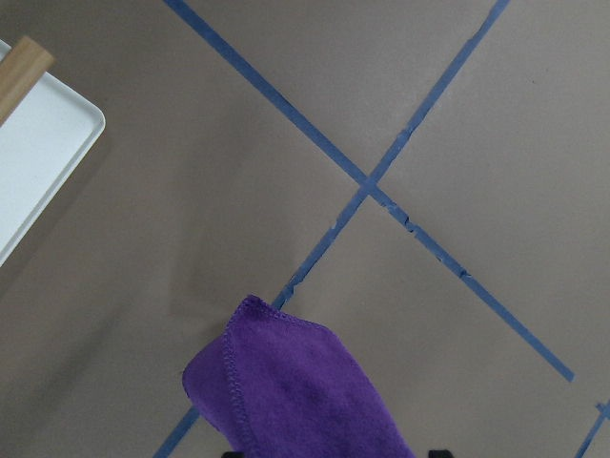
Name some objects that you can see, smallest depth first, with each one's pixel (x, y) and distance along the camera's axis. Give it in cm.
1. wooden block: [21, 69]; 19.3 cm
2. white tray: [53, 128]; 29.0 cm

